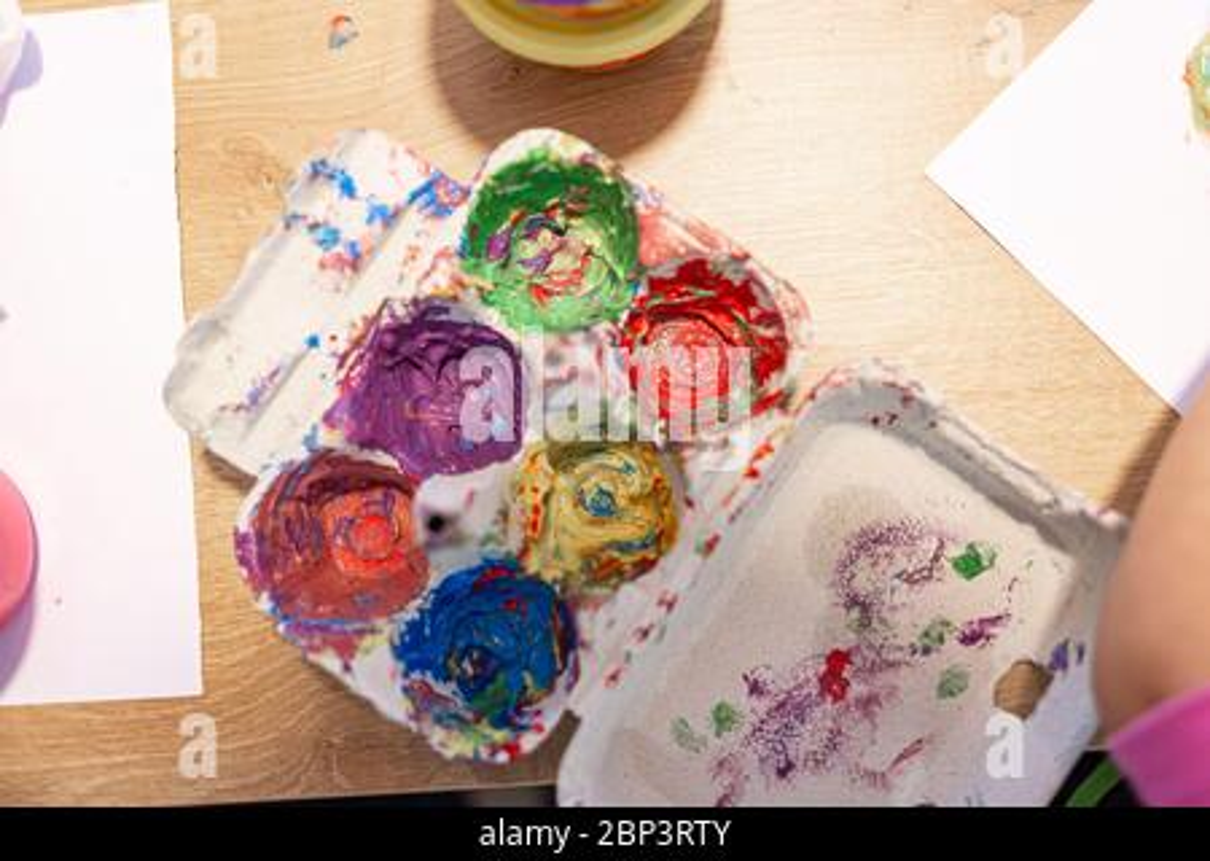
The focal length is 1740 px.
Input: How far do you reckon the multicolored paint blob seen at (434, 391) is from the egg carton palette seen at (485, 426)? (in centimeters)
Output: 1.7 cm
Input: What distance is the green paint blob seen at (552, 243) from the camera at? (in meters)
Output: 0.463 m
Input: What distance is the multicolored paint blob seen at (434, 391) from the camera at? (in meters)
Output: 0.457 m
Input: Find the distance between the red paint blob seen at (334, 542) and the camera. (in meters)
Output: 0.458 m
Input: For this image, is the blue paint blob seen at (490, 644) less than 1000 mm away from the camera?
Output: yep
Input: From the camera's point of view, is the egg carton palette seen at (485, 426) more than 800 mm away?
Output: nope
